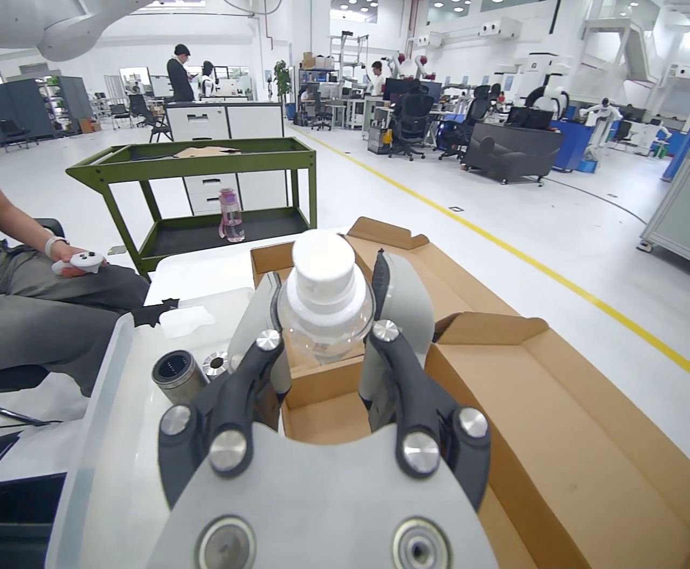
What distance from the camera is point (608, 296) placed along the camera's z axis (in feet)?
4.786

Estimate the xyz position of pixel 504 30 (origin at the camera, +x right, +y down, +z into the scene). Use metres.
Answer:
(3.255, -4.709, 4.547)

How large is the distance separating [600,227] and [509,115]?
5.723 feet

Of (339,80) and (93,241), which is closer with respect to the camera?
(93,241)

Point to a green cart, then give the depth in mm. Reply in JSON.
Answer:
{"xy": [193, 162], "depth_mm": 771}

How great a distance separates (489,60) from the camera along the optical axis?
498.9cm

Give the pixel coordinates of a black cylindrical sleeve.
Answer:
(175, 375)

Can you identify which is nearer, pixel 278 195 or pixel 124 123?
pixel 278 195

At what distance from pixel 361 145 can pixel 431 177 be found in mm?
2006

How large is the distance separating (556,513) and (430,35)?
7793 millimetres

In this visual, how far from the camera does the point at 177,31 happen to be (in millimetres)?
5179

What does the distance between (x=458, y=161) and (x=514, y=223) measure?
91.82 inches

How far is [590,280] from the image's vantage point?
1.586 metres

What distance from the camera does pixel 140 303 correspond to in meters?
0.715

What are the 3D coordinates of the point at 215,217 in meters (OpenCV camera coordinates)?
(-0.568, -0.257, 1.191)

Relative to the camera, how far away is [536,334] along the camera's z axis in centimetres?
43.7

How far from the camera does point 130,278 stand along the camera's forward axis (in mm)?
709

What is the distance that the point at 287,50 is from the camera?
5.687 m

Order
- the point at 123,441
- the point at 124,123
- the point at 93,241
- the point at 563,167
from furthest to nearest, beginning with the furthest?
the point at 124,123 > the point at 563,167 > the point at 93,241 > the point at 123,441
